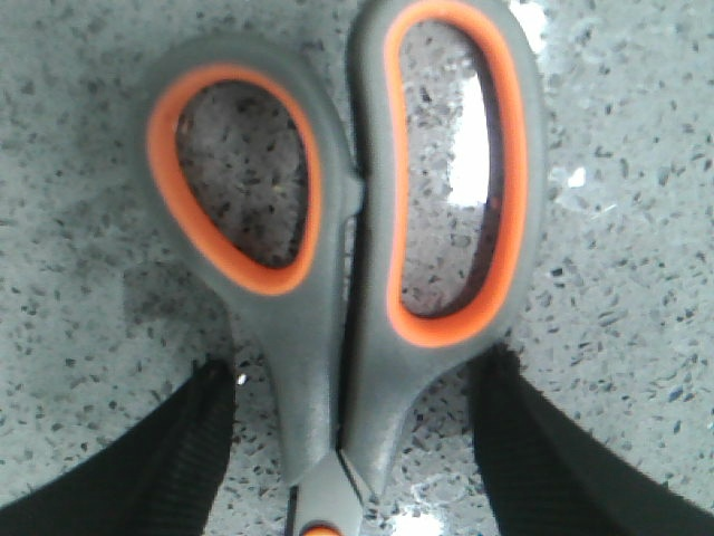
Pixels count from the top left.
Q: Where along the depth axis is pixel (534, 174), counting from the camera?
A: I'd say 107 millimetres.
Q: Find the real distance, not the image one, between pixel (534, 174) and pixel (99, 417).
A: The distance is about 108 millimetres.
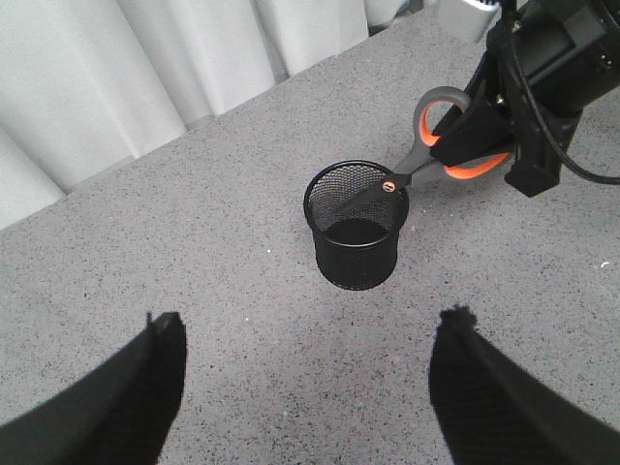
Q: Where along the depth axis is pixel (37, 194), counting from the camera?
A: I'd say 531 millimetres.
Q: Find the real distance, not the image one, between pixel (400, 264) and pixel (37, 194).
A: The distance is about 401 millimetres.
